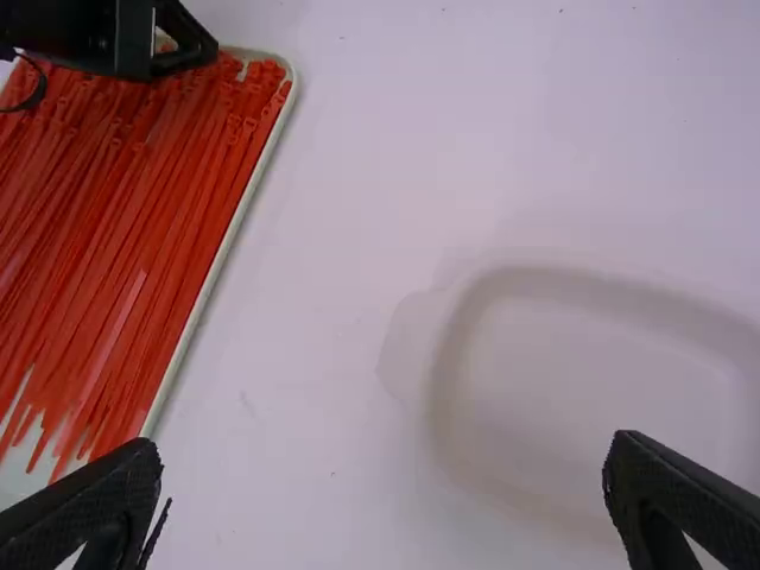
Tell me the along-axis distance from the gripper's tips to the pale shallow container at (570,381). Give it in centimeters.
15.5 cm or so.
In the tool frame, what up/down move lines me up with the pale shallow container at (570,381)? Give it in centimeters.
It's 9.7 cm down in the gripper's frame.
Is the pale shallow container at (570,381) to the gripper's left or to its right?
Right!
